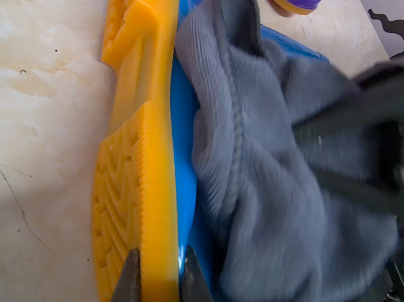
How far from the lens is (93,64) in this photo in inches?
6.11

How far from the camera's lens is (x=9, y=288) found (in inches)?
4.10

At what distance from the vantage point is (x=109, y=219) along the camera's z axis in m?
0.10

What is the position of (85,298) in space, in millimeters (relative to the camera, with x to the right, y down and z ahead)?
(-68, 80, 125)

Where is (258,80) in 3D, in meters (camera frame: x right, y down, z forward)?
(0.026, -0.033, 0.117)

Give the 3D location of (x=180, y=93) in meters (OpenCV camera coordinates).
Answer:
(-0.011, -0.026, 0.106)

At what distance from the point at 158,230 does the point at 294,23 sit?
0.37 meters

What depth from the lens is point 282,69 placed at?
0.13m

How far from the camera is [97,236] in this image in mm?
120

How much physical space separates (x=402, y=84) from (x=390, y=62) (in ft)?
0.06

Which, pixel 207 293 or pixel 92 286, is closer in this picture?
pixel 207 293

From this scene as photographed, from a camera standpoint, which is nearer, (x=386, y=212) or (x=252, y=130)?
(x=252, y=130)

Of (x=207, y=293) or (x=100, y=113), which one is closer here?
(x=207, y=293)

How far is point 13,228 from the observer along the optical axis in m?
0.11

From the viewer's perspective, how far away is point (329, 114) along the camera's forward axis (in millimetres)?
128

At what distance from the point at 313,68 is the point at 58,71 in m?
0.16

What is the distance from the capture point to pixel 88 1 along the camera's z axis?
0.535 ft

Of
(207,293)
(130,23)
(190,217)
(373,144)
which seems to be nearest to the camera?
(207,293)

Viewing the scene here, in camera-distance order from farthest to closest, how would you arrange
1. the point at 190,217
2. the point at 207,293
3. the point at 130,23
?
1. the point at 130,23
2. the point at 190,217
3. the point at 207,293

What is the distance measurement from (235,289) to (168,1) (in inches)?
5.44

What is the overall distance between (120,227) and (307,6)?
1.197 ft

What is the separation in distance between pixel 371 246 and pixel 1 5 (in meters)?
0.26

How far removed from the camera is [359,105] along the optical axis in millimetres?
126
